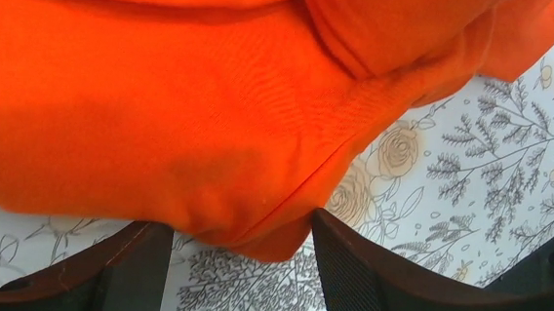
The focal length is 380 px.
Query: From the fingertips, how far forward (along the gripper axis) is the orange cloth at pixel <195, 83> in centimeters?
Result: 1.8cm
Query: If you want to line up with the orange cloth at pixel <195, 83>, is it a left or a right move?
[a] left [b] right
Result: [a]
